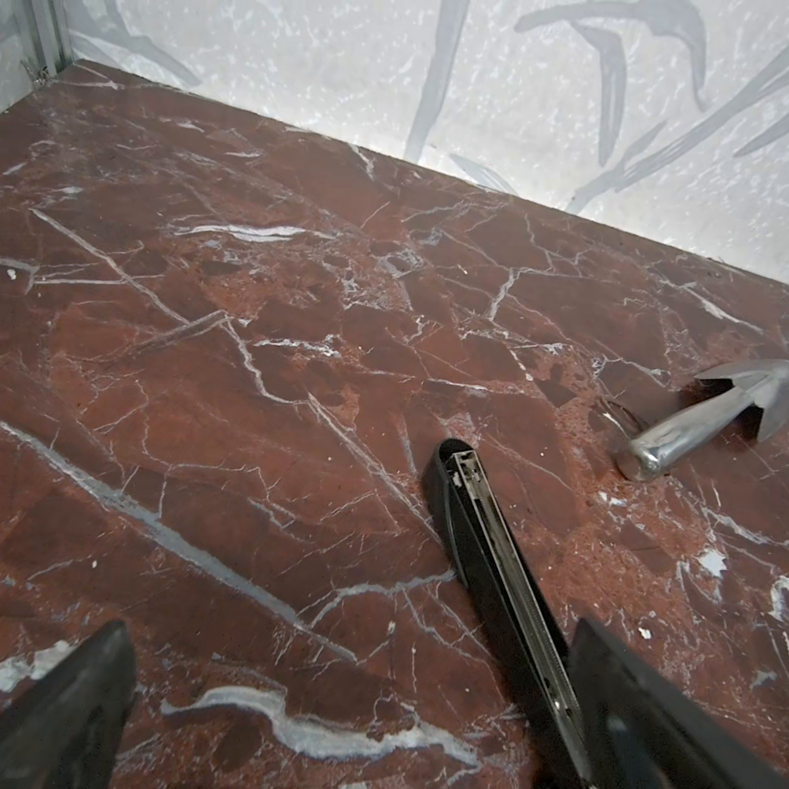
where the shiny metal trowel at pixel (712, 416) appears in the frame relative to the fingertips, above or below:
above
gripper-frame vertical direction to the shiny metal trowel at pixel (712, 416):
down
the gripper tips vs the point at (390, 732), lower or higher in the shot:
higher
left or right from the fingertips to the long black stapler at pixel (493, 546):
right
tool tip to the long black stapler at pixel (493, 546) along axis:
92 mm
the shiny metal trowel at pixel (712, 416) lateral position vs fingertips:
right: 249 mm
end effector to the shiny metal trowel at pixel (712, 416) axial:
198 mm
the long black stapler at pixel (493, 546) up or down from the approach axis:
down
